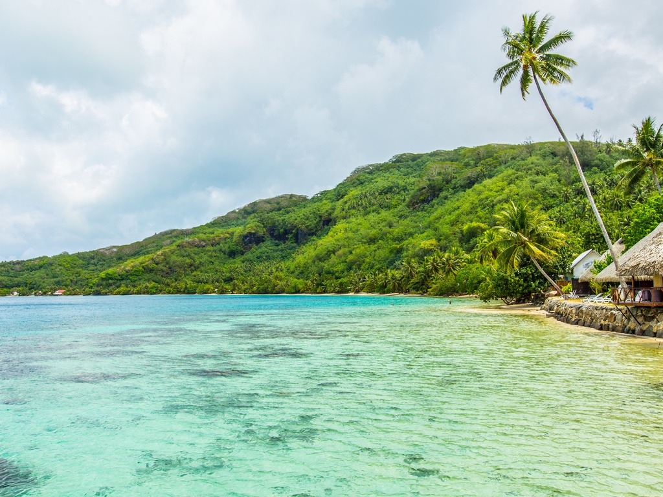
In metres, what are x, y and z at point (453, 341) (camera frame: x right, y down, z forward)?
(4.38, 3.38, 17.57)

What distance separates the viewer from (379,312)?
3752cm

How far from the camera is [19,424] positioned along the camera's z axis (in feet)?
25.4

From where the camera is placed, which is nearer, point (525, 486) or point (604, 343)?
point (525, 486)

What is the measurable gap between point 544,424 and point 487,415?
0.81 meters

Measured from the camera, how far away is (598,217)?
70.5 feet

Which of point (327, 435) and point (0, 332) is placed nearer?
point (327, 435)

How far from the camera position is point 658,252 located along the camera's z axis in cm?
1802

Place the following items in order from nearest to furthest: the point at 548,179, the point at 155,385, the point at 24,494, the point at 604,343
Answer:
the point at 24,494, the point at 155,385, the point at 604,343, the point at 548,179

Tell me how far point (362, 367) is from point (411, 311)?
25.7m

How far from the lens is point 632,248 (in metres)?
21.1

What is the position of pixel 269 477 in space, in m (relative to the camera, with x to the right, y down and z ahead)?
(-0.71, 2.61, 5.35)

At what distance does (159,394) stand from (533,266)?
32452mm

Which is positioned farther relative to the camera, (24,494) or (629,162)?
(629,162)

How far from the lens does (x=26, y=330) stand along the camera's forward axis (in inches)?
1088

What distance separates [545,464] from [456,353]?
29.7 feet

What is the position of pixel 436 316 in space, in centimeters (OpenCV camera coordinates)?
(663, 438, 3085)

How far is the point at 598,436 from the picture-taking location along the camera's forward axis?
6.50 meters

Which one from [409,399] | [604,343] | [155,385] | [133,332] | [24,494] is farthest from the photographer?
[133,332]

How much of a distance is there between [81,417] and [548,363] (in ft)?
35.4

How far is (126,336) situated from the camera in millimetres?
23039

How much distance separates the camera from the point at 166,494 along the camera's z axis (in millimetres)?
4968

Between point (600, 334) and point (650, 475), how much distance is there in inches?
612
